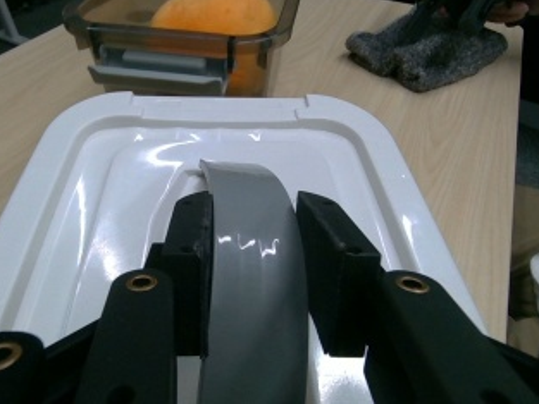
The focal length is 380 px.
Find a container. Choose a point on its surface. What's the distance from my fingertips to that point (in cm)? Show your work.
Where the fingertips would meet: pixel (252, 222), depth ≈ 11.4 cm
Container: pixel (155, 59), depth ≈ 25.0 cm
Forward = object depth − fingertip depth = 25.0 − 11.4 = 13.6 cm
Right of the fingertips ≈ -5.3 cm
Down from the fingertips ≈ -10.1 cm
Distance = √(forward² + right² + down²) = √(13.6² + (-5.3)² + (-10.1)²) = 17.7 cm
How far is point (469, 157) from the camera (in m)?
0.350
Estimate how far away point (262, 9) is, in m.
0.358
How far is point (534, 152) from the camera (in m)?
1.354
